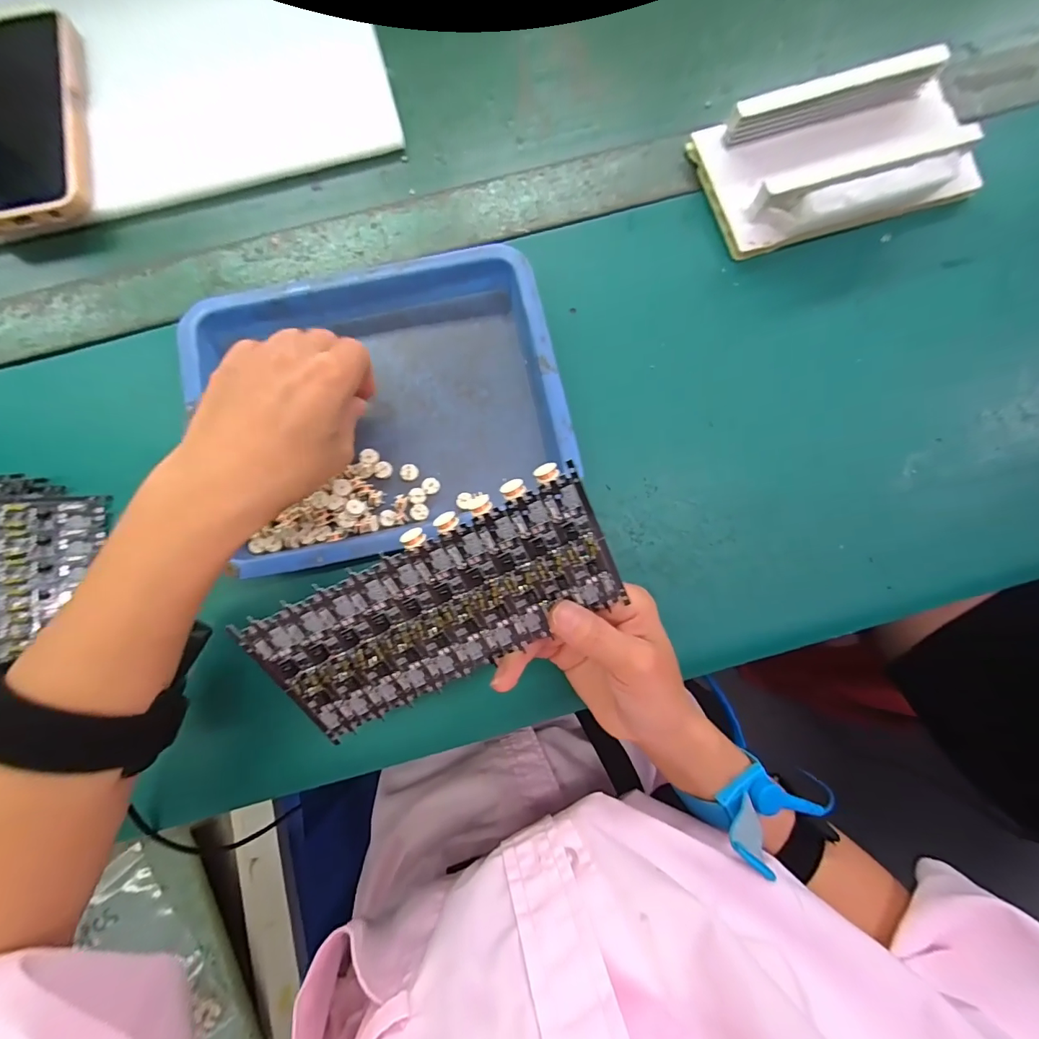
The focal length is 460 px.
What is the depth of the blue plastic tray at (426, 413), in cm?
28.2
